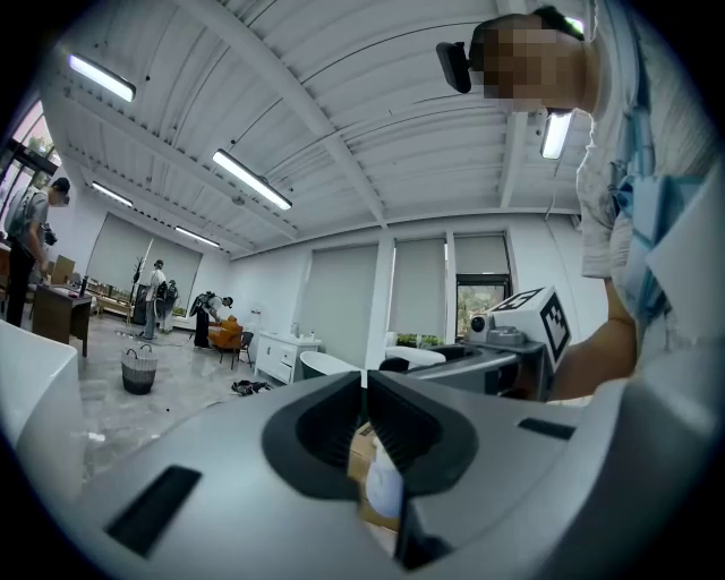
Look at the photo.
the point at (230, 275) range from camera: 15.4 feet.
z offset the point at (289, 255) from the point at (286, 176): 5.4 feet.
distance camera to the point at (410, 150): 4.9 feet.
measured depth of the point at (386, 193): 7.1 feet.
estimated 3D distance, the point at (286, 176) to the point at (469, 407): 8.9 feet.
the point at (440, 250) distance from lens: 7.8 feet.
